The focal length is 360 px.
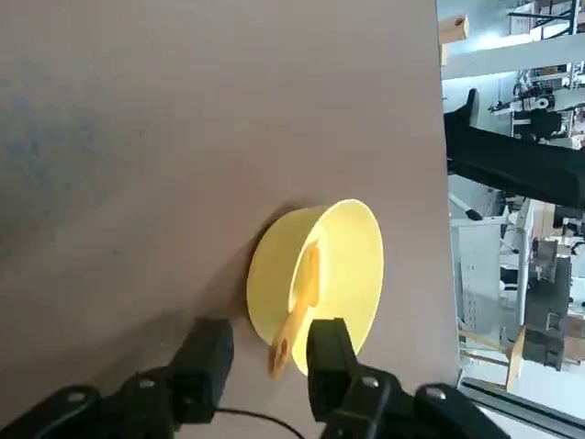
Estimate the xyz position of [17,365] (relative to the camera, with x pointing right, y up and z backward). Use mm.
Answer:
(-103, -55, -133)

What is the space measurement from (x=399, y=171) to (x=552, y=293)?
92.41 inches

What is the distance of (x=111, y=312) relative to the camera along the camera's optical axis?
15.9 cm

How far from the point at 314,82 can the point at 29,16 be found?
175 millimetres

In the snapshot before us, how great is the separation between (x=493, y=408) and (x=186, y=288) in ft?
2.834

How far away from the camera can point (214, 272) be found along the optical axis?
203 mm

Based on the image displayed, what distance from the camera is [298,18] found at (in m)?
0.240

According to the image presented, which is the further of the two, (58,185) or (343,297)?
(343,297)

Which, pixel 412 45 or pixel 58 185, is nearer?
pixel 58 185

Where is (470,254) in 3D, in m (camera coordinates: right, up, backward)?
(1.179, -0.235, -2.328)

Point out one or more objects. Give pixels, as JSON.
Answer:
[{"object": "wooden spoon", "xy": [308, 298]}]

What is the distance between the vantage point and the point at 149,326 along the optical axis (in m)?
0.174

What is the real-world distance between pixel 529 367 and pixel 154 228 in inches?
147.04

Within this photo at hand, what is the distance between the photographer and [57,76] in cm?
13.5

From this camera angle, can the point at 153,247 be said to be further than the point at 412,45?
No

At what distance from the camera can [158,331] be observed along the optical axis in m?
0.178

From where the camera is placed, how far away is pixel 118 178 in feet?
0.511

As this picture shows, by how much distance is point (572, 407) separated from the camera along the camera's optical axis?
2.721 metres
